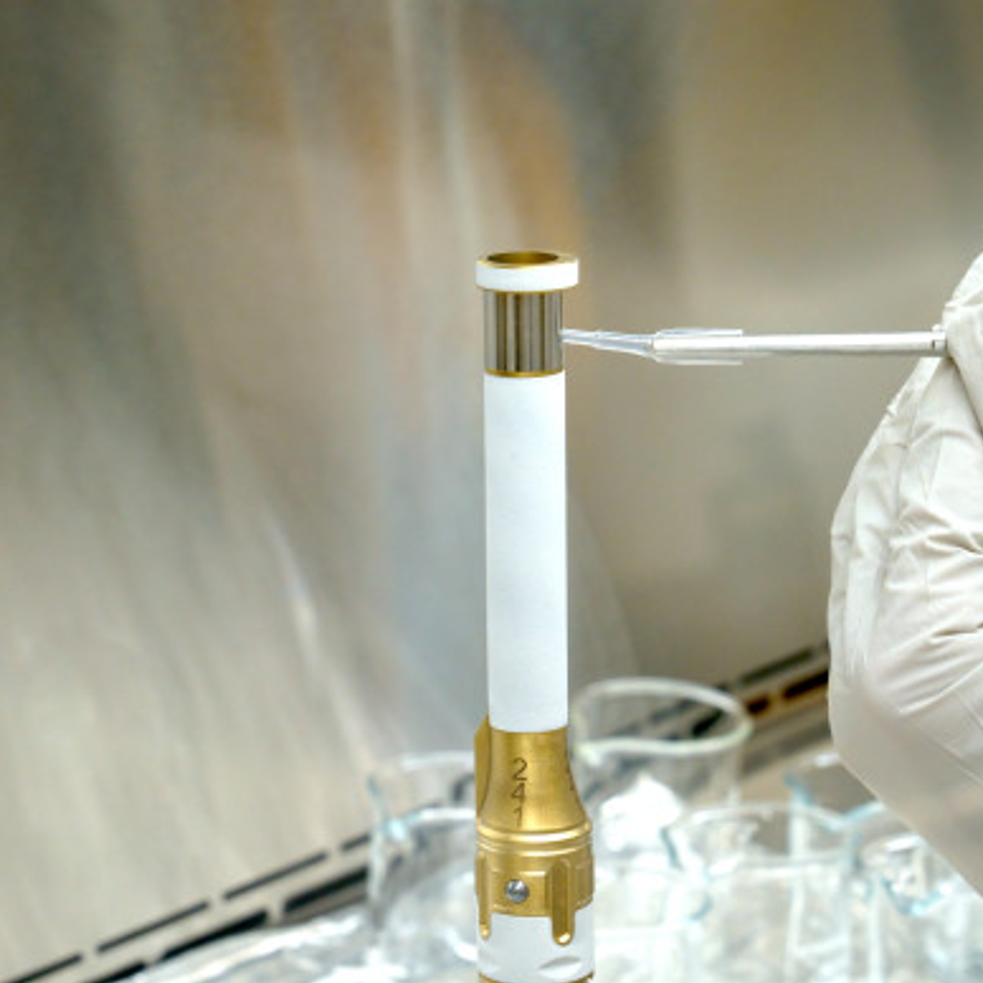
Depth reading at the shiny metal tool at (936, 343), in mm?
538
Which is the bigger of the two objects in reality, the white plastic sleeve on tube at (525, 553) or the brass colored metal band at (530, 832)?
white plastic sleeve on tube
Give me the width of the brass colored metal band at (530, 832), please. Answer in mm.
21
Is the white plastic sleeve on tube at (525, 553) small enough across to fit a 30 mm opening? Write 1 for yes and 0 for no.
1
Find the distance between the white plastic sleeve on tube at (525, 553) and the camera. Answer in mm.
542
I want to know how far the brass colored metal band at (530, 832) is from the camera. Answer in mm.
550
